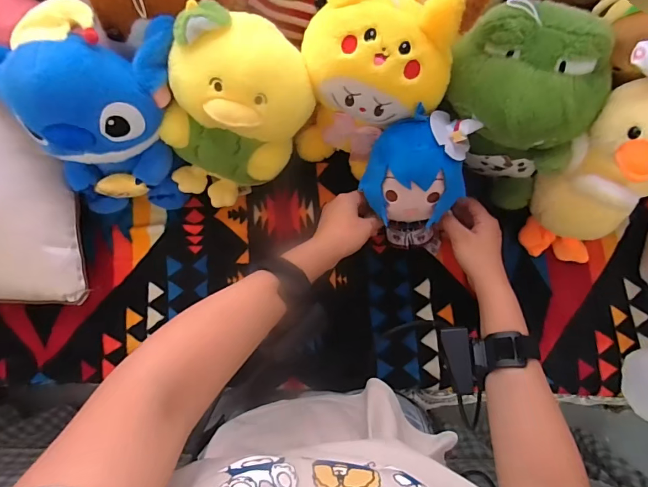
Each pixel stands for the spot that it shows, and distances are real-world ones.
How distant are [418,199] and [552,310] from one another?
0.804 ft

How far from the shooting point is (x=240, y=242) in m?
0.532

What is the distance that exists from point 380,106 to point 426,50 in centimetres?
6.7

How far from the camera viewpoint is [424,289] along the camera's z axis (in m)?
0.518

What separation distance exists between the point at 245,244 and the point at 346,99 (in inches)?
8.84

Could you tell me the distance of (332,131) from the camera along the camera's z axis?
1.575ft

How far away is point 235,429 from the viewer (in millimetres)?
411

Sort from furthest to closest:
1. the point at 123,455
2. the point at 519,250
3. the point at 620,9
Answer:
the point at 519,250 → the point at 620,9 → the point at 123,455

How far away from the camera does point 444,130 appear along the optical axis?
1.354 ft

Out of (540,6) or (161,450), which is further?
(540,6)

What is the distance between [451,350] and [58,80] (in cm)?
45.8

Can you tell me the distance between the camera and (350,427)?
15.55 inches

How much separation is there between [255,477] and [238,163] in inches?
13.20

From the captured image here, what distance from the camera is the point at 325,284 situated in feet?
1.701

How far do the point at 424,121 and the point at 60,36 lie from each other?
0.348 m

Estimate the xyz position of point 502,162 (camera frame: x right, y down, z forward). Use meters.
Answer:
(0.206, -0.093, 0.462)

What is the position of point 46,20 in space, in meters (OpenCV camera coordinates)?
(-0.257, -0.206, 0.383)

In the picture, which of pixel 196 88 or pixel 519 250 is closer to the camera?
pixel 196 88

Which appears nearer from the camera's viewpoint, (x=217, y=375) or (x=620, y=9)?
(x=217, y=375)

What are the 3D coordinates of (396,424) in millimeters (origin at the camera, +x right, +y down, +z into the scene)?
(75, 186, 407)

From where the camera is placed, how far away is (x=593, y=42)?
34.6cm

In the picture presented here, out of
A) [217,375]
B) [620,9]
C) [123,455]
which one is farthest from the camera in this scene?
[620,9]

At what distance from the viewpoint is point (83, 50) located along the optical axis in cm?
37.3
